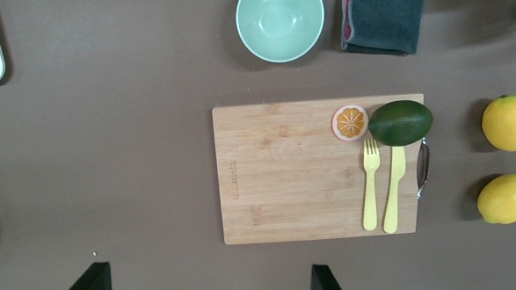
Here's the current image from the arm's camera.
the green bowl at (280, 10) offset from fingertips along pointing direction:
36 centimetres
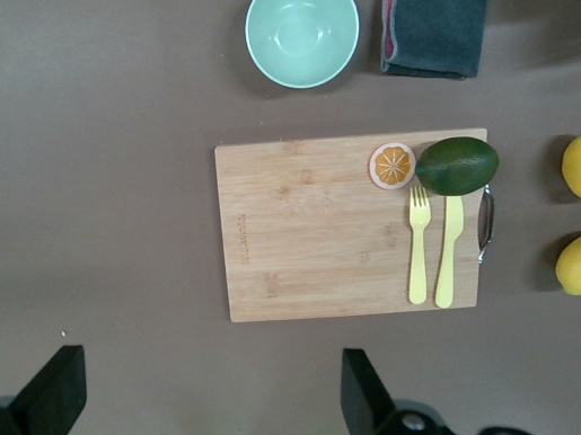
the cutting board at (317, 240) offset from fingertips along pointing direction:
39 centimetres
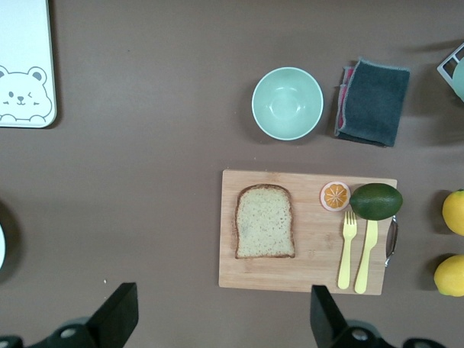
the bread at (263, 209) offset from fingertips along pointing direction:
40 centimetres
